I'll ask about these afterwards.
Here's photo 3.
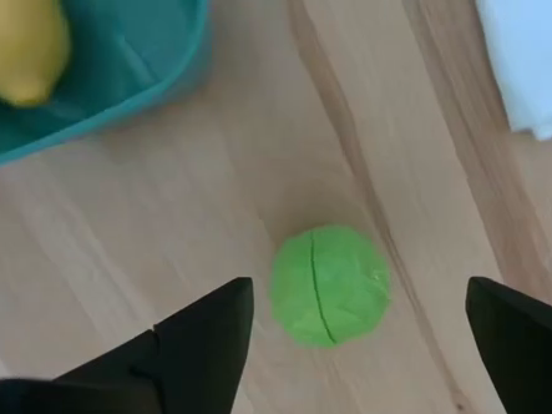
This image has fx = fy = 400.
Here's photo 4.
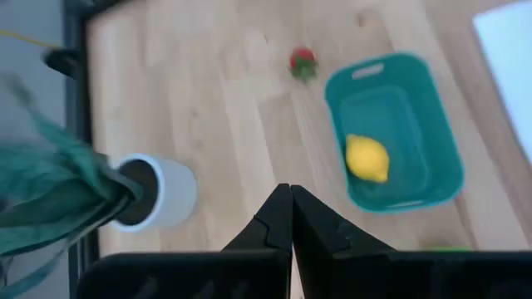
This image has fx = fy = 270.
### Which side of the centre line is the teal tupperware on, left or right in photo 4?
right

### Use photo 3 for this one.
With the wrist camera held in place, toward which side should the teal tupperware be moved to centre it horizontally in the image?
right

